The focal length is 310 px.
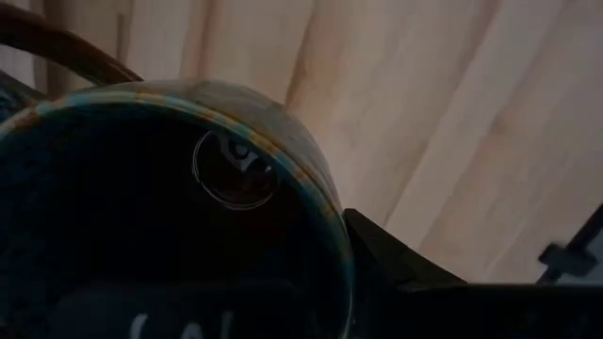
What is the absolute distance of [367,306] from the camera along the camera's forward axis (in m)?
0.075

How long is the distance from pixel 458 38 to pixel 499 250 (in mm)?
232

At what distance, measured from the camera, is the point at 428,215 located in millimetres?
315

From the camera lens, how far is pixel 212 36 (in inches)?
9.68

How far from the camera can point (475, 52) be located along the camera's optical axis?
0.253 m

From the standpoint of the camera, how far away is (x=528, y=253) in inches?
13.22

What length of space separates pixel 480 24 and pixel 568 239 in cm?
25.5

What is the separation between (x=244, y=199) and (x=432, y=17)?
206mm

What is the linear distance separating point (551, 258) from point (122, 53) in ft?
1.542

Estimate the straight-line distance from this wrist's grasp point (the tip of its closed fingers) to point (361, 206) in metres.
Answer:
0.207

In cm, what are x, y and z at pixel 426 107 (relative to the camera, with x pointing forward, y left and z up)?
(27.1, -11.0, 5.8)

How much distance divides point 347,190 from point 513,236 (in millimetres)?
193

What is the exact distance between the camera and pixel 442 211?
1.030 ft

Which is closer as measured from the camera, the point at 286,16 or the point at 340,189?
the point at 286,16

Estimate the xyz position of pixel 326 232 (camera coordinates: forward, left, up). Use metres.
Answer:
(0.079, -0.006, -0.015)

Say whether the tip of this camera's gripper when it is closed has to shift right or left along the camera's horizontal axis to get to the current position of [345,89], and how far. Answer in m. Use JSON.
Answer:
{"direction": "right", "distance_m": 0.026}

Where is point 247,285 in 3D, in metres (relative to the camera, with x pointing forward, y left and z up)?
(0.038, 0.007, -0.014)

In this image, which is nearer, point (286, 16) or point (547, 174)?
point (286, 16)

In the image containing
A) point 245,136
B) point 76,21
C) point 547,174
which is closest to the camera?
point 245,136

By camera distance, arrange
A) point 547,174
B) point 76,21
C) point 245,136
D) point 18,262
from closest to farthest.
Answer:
point 245,136, point 18,262, point 76,21, point 547,174

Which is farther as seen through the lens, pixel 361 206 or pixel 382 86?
pixel 361 206

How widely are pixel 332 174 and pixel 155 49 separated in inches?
7.37

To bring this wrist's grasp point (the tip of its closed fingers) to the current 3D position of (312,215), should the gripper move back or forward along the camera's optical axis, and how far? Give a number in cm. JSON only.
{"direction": "back", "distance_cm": 3.1}

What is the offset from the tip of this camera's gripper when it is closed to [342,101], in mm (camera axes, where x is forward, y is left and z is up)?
(159, -24, 82)

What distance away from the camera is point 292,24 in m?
0.243

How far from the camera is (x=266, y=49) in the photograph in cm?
25.1

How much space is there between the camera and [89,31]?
0.796ft
